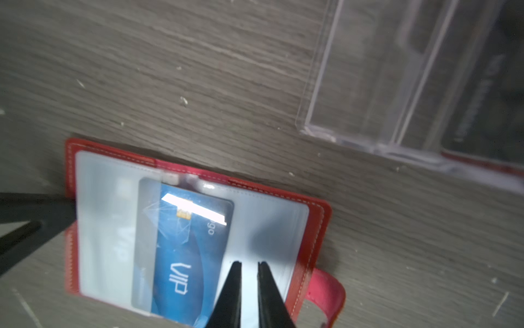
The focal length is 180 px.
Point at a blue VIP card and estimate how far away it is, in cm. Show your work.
Location: (184, 219)
Edge pixels: (135, 246), (221, 263)
Size in the image = sqrt((221 - 135)^2 + (263 - 246)^2) = 88 px
Physical size ≈ 5.5 cm
Depth = focal length * physical size / size in the image = 180 * 5.5 / 88 = 11.2 cm
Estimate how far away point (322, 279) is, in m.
0.109
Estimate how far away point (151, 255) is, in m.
0.114
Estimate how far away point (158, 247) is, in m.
0.113
